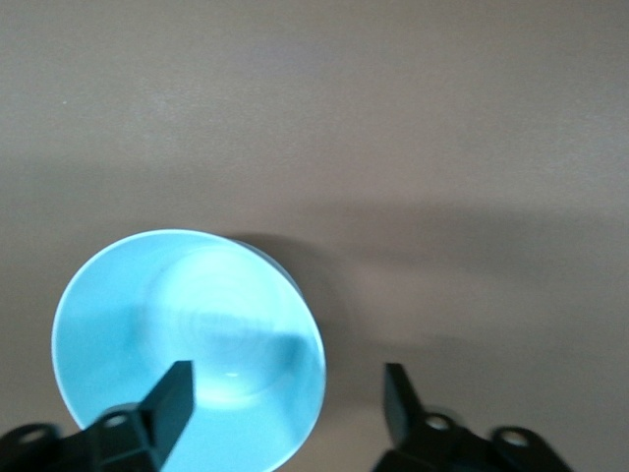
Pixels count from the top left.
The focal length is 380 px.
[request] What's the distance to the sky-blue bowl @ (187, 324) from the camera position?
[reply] 0.196m.
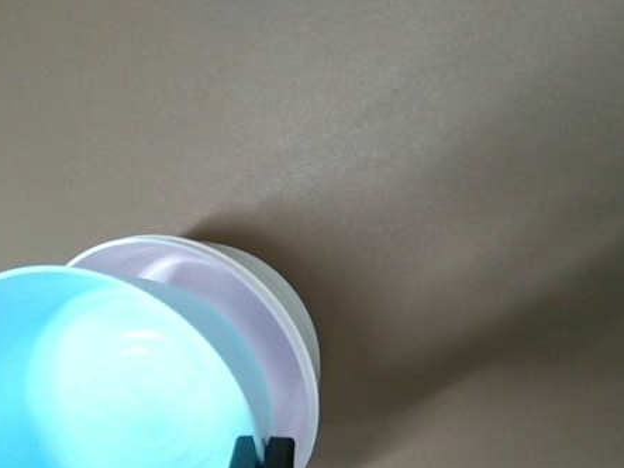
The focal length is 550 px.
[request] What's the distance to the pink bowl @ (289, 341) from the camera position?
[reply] 0.209m.
